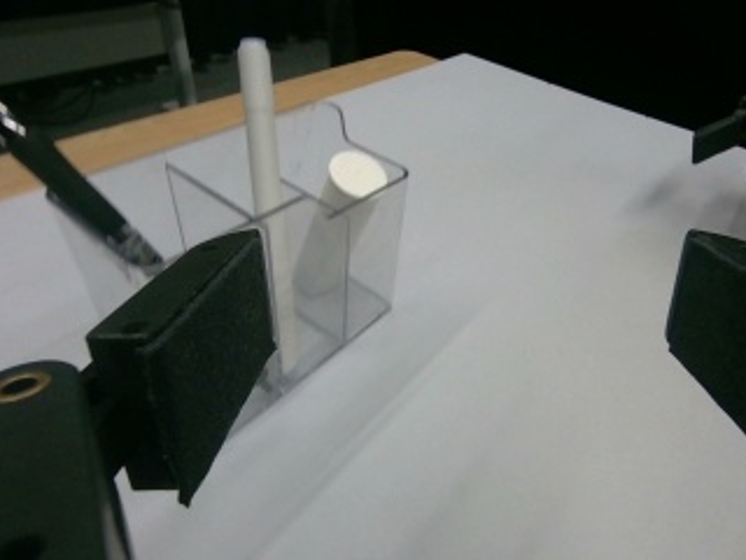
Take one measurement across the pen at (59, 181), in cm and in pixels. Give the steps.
Physical span ~ 1.2 cm
Edges: (47, 193), (74, 168)
Apparent span = sqrt((74 - 47)**2 + (193 - 168)**2) = 37 px
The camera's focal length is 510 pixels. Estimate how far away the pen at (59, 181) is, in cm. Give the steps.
Depth = focal length * physical span / apparent span = 510 * 1.2 / 37 = 16.5 cm
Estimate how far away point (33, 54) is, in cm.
136.0
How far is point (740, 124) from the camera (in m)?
0.370
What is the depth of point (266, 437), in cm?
21.9
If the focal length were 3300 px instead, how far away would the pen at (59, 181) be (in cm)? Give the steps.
Depth = focal length * physical span / apparent span = 3300 * 1.2 / 37 = 107.0 cm
